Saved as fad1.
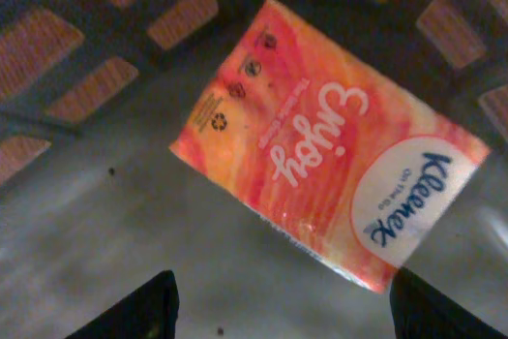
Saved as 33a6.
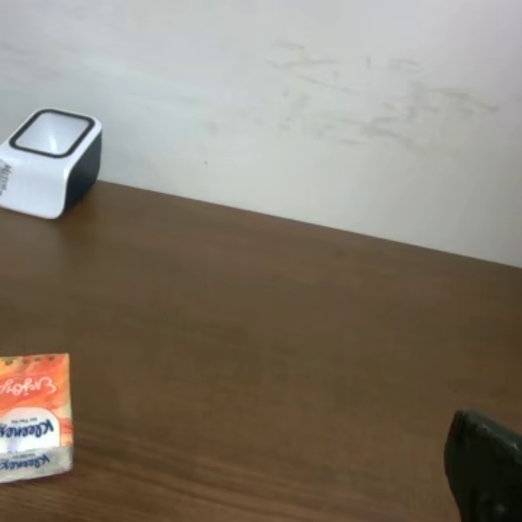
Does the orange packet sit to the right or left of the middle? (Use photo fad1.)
Right

